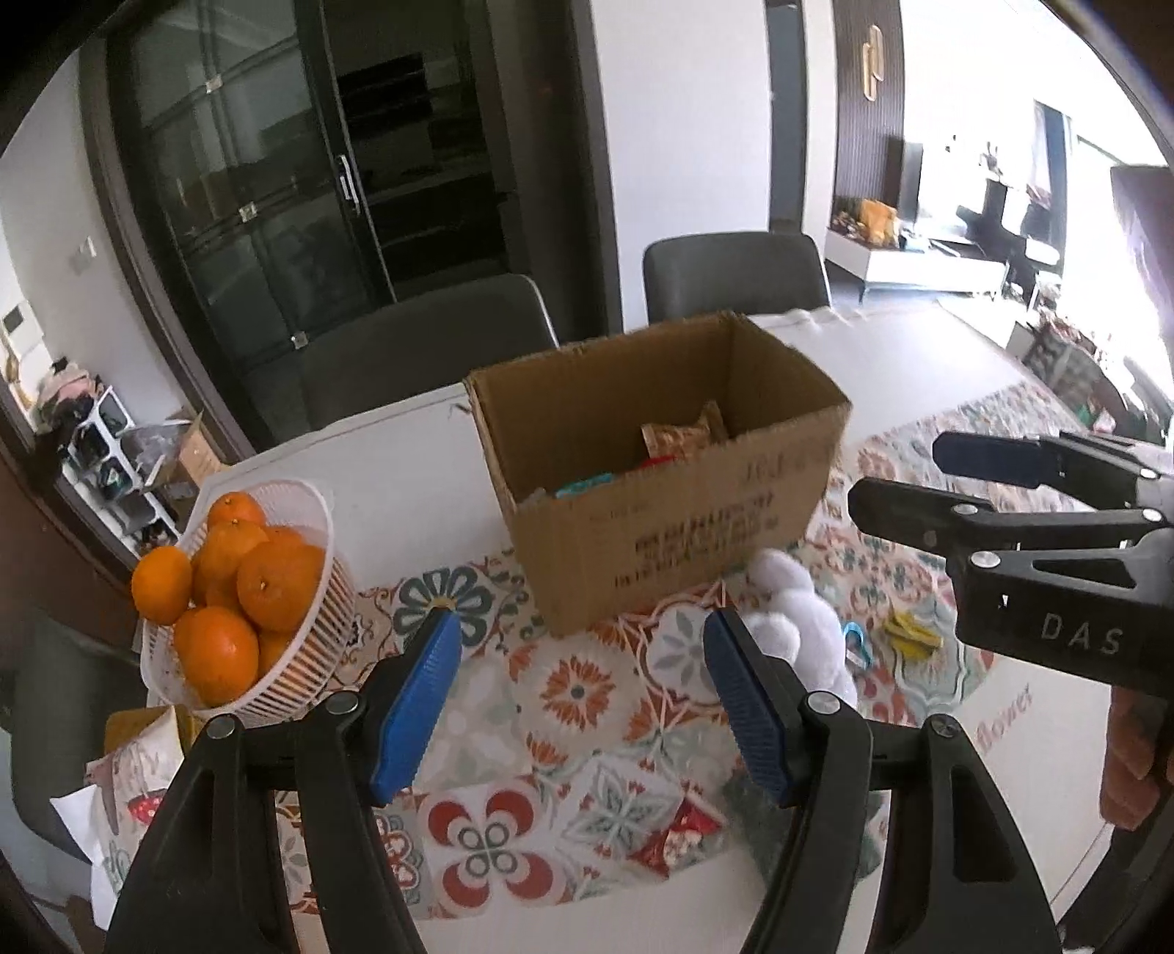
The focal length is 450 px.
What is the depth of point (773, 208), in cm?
259.0
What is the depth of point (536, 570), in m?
0.26
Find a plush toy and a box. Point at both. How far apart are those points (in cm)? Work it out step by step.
Plush toy: at (800, 630), depth ≈ 26.5 cm
Box: at (560, 419), depth ≈ 36.8 cm
Offset across the image ≈ 22.3 cm
Depth offset = 36.8 − 26.5 = 10.3 cm
Total distance = √(offset across the image² + depth offset²) = √(22.3² + 10.3²) = 24.6 cm
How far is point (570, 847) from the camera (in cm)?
23.3
